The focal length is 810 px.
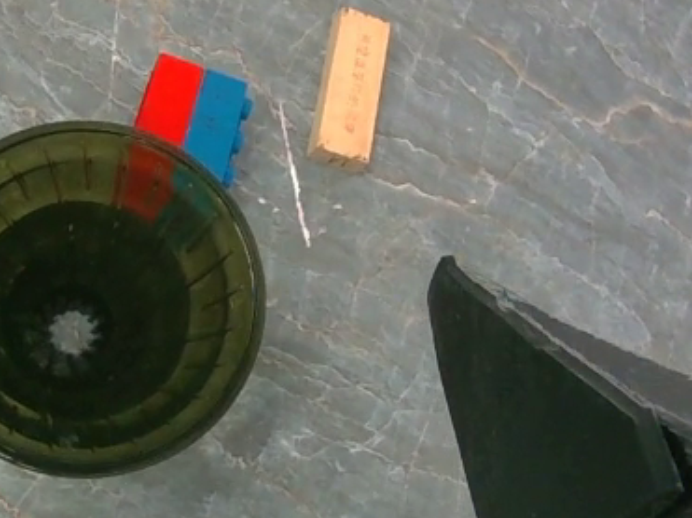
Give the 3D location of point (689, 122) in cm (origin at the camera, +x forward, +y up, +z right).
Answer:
(45.8, 7.4, 17.9)

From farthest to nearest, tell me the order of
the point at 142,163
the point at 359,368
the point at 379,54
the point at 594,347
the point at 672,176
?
the point at 672,176
the point at 379,54
the point at 359,368
the point at 142,163
the point at 594,347

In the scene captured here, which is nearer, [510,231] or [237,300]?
[237,300]

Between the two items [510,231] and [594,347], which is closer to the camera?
[594,347]

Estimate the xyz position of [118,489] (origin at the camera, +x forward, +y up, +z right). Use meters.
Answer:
(0.295, -0.085, -0.084)

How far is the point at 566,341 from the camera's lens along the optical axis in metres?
0.111

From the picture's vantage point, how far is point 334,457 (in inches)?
13.10

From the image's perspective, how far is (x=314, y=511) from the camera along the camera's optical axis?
1.062 ft

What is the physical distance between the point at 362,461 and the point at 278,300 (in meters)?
0.072

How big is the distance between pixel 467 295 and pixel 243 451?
0.670 ft

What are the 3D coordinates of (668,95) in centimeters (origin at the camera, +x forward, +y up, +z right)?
(45.8, 8.8, 17.0)

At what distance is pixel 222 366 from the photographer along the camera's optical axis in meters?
0.245

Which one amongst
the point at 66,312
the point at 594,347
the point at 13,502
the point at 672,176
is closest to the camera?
the point at 594,347

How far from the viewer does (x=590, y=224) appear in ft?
1.357

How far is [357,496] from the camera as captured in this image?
1.091 ft

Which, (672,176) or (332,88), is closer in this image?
(332,88)

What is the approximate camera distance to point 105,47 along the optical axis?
1.099ft

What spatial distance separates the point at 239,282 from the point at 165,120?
0.293 ft

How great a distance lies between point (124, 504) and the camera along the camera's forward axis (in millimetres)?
295

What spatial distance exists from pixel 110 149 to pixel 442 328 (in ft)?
0.454

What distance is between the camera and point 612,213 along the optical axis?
42.1cm

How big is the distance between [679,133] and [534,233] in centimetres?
11.6

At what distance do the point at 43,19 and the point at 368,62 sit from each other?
147 mm
